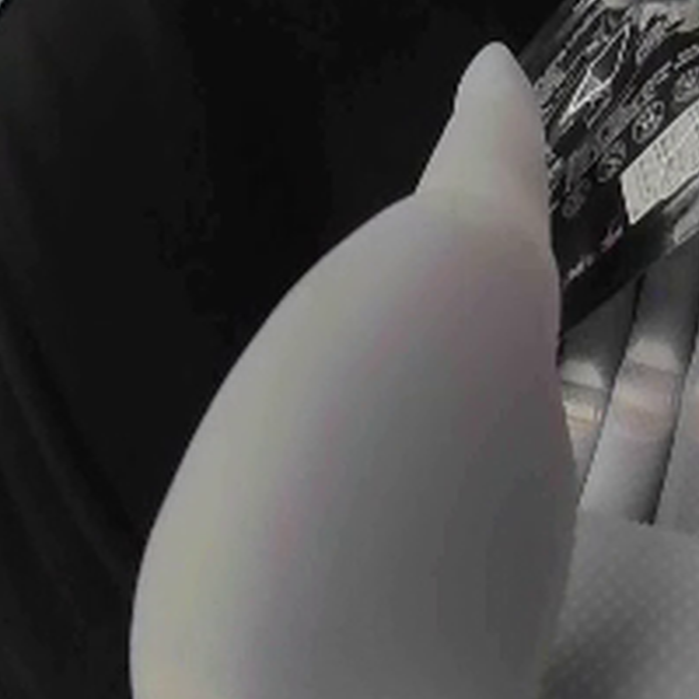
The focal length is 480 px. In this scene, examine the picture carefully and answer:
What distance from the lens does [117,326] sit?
82.5 cm

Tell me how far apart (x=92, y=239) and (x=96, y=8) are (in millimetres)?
443

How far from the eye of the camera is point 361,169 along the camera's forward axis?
0.690 meters

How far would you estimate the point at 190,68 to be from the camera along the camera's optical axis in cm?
80.6

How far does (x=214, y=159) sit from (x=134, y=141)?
7.90 inches

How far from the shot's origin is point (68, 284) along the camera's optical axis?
2.866ft

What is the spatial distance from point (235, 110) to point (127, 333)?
1.193 feet

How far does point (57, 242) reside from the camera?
0.890 meters

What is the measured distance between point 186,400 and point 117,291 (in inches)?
8.73

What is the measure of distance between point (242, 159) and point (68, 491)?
61.4 cm

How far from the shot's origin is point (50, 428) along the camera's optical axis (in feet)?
2.880

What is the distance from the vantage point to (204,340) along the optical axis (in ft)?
2.498

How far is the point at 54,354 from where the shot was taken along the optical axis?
2.889ft

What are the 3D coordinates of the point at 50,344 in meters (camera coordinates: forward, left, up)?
(0.886, 0.610, -0.008)

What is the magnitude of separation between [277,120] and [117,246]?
0.359 m

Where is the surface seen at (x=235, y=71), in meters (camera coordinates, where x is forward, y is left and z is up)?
(0.773, 0.215, 0.380)

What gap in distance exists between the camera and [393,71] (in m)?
0.683

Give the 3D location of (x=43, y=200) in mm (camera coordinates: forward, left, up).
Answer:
(911, 671, 227)
